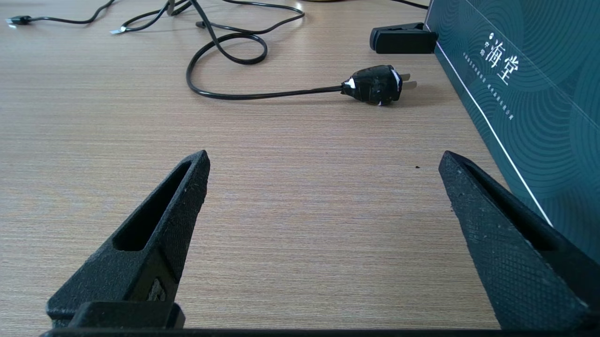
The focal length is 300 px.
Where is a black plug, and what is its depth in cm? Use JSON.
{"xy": [373, 85], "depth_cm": 22.6}
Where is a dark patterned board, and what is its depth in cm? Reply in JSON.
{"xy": [530, 98], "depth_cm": 16.1}
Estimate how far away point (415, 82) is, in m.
0.238
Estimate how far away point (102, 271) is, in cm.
6.5
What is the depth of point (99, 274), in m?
0.064
